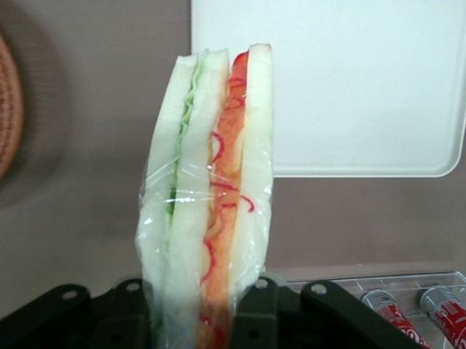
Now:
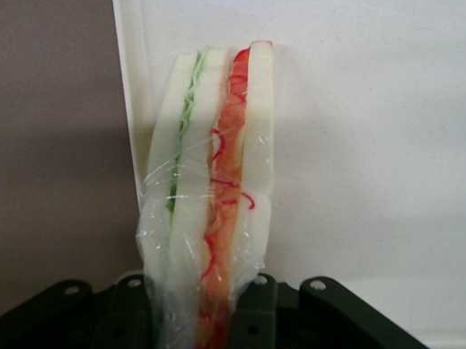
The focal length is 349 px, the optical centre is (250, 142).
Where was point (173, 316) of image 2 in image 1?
moved
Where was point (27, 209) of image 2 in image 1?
[136, 100]
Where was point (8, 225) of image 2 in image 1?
[125, 107]
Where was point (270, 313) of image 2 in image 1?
on the gripper
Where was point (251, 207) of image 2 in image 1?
moved
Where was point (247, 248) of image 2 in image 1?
moved
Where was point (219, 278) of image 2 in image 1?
moved
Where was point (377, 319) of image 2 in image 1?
on the gripper
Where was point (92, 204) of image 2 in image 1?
hidden
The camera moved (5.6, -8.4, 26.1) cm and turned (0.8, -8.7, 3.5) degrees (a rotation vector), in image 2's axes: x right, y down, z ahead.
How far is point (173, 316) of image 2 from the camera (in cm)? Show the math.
In image 1: it moved, so can't triangulate
Estimated depth ~ 10.5 cm
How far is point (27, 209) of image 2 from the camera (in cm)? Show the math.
In image 1: (136, 100)
Lens distortion: small
Corrected for the turn = (136, 100) rotated by (-0.8, 8.7, -3.5) degrees = (190, 112)
Disparity in x = 190 - 27 = 163 px
Pixels from centre = 190 - 250 = -60 px
Depth = (focal length * move right - pixels from centre * move ahead) / disparity = (349 * 5.6 - (-60) * 26.1) / 163 = (1954.4 - (-1566)) / 163 = 3520.4 / 163 = 21.6 cm
